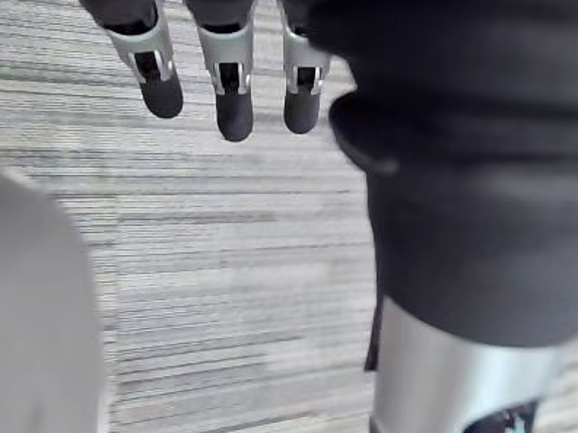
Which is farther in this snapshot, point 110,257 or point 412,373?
point 110,257

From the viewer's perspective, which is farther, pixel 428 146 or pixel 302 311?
pixel 302 311

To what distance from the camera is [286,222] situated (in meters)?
0.649

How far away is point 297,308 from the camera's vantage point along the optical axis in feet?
2.120

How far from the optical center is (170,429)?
57.0 cm

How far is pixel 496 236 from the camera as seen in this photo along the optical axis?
0.063m

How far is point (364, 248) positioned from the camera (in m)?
0.695

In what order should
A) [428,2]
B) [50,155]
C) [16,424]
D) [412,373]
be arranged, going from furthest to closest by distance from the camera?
[50,155] → [16,424] → [412,373] → [428,2]

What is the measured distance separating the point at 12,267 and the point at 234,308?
48.2 centimetres

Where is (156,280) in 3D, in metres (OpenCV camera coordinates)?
(-0.172, 0.083, 0.574)

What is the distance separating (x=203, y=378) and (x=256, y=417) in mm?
93

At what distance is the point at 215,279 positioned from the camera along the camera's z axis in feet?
1.979

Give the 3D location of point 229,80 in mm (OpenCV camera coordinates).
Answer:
(-24, -54, 172)

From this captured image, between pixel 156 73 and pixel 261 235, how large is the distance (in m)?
0.482

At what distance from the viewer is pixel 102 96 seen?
0.561 meters

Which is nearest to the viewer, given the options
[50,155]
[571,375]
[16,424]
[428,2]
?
[428,2]

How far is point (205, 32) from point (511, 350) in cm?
12.6

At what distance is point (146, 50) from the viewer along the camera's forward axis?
5.51 inches

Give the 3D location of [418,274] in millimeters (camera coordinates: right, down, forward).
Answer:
(21, 9, 72)

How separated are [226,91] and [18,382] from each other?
0.404 feet

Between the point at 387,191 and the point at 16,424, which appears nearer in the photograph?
the point at 387,191

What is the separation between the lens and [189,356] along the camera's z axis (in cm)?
58.4

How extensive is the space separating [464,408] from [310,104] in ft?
0.481
